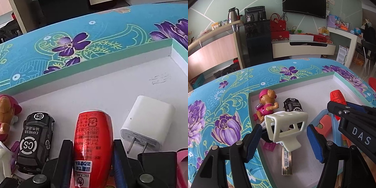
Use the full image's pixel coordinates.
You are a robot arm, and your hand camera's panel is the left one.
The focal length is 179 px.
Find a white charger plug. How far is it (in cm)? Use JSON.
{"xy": [149, 125], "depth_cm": 15.2}
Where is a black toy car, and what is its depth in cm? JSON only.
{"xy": [35, 140], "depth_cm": 16.3}
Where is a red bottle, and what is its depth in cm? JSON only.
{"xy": [92, 149], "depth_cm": 10.5}
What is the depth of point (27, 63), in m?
0.291
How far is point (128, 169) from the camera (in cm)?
8.8
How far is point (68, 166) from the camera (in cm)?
9.8
